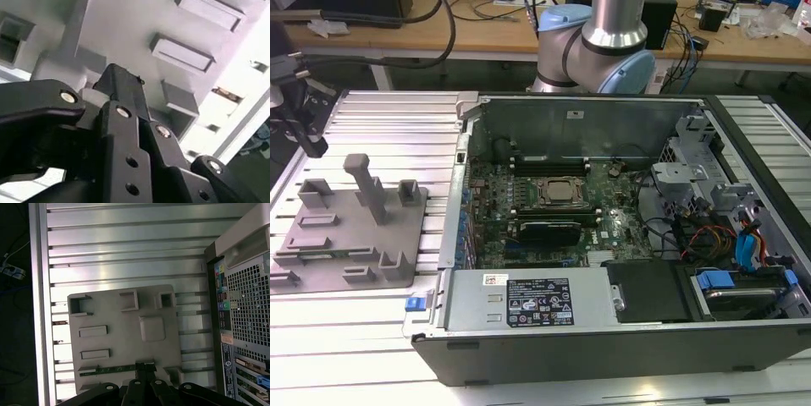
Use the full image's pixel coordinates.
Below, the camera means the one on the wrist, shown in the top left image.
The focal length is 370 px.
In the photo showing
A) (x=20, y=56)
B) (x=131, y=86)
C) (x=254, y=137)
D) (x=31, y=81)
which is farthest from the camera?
(x=254, y=137)

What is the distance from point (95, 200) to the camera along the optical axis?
0.275 ft

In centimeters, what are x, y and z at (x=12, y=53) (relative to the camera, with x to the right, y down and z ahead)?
(-10.6, -4.1, 30.8)

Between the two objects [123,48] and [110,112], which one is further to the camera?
[123,48]

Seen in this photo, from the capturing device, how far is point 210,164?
12.7 cm

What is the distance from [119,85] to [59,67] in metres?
0.057

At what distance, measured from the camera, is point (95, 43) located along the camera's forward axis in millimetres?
335

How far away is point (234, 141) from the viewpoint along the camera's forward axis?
1.351 feet

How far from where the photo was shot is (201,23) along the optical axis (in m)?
0.332

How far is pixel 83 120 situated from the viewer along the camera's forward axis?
120mm

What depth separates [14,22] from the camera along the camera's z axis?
0.311 m

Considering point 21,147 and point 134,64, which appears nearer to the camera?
point 21,147

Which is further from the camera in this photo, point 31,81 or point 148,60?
point 148,60

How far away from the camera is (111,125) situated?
115mm

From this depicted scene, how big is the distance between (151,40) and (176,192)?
0.823ft

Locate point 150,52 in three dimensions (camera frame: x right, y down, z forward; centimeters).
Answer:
(1.3, -4.5, 34.4)

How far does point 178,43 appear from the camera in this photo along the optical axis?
0.337 metres

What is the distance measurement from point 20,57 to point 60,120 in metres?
0.205

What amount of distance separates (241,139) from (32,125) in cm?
34.0

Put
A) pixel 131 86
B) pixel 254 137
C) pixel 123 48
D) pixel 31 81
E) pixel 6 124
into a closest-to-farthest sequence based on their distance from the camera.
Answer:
1. pixel 6 124
2. pixel 31 81
3. pixel 131 86
4. pixel 123 48
5. pixel 254 137

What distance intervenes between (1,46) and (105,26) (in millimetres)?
93

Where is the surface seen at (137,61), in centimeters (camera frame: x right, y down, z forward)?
(0.2, -3.7, 34.8)

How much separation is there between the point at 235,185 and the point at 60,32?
248 mm
